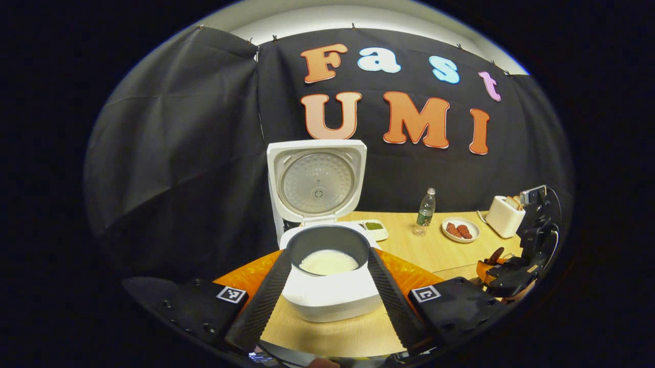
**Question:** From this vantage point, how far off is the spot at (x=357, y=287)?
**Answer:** Somewhere near 214mm.

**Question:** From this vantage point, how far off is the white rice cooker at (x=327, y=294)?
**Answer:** Somewhere near 204mm.

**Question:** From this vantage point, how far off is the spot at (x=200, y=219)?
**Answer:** Somewhere near 516mm.

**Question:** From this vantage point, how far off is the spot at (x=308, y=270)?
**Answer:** Somewhere near 387mm.

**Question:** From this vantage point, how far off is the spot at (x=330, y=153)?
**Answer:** Somewhere near 372mm.

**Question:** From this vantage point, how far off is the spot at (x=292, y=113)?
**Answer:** Somewhere near 842mm.

